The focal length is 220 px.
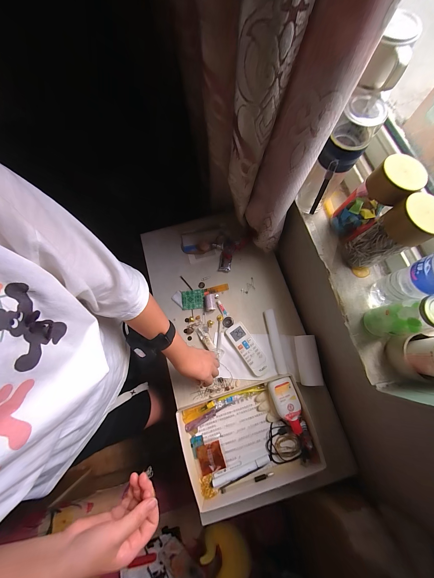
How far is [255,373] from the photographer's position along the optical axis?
57.9 centimetres

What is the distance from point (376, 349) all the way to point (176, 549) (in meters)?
0.905

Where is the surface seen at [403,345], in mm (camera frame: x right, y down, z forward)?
(333, 101, 389)

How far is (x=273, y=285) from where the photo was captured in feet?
2.150

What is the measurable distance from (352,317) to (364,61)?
0.377 m

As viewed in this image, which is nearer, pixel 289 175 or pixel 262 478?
pixel 289 175

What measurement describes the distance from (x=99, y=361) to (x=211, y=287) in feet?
1.264

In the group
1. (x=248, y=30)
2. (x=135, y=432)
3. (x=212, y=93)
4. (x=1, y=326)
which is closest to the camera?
(x=1, y=326)

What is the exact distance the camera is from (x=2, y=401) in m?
0.199

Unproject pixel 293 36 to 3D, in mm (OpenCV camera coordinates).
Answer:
(71, -235, 203)

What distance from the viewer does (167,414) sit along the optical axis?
4.092 feet

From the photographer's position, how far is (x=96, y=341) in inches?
12.50

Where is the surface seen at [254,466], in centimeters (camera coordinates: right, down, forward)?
(9.1, 43.0, 52.5)

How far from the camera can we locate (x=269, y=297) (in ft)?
2.133

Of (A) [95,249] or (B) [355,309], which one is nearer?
(A) [95,249]

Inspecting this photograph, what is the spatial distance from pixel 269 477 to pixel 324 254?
0.538 meters

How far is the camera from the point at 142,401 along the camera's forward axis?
4.222 feet

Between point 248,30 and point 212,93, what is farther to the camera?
point 212,93

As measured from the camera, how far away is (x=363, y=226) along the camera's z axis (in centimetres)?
43.1

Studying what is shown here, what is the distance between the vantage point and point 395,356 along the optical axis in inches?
15.65

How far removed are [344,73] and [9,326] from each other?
40.0 centimetres

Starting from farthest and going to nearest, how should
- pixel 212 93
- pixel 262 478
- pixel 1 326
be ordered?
pixel 262 478, pixel 212 93, pixel 1 326

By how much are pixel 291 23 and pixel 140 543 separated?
594 mm
